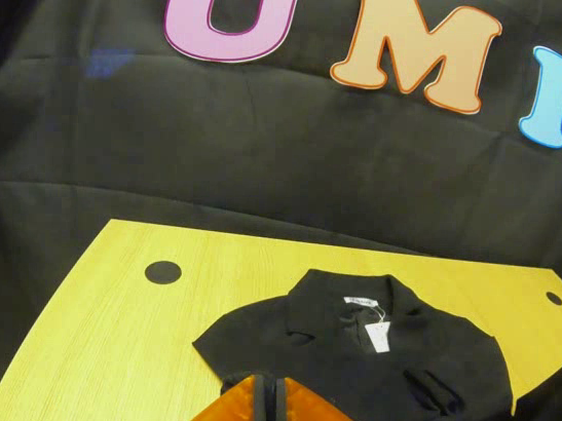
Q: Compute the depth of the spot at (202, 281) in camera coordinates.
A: 391mm
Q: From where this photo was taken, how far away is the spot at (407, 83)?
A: 532mm
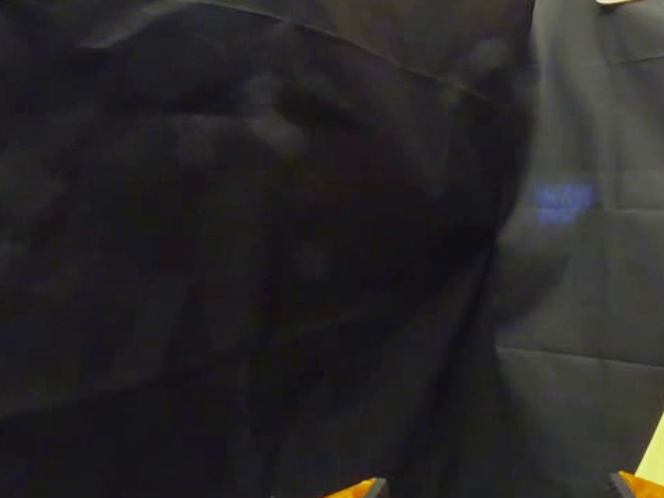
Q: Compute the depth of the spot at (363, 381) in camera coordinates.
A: 509mm
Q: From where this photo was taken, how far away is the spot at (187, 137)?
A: 336mm
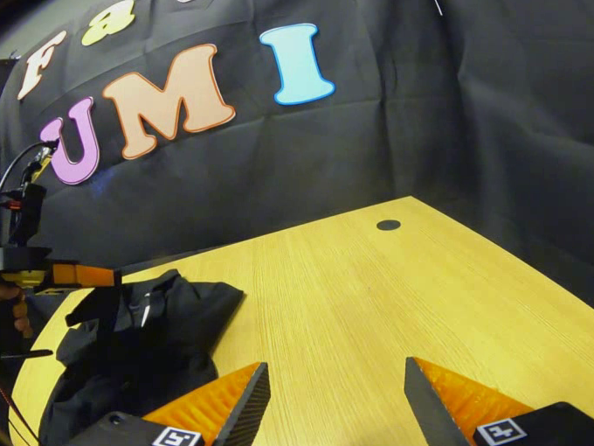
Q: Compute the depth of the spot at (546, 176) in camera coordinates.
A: 512mm
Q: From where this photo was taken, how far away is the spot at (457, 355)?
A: 236mm
